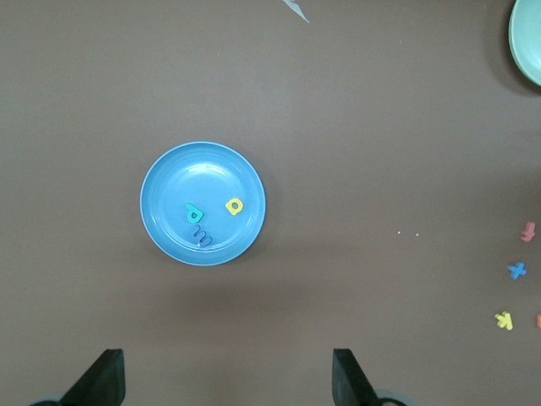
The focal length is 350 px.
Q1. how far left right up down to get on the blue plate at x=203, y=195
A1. Left by 6.8cm and up by 7.0cm

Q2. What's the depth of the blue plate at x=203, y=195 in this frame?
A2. 57.2cm

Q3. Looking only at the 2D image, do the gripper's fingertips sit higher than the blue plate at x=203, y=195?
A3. No

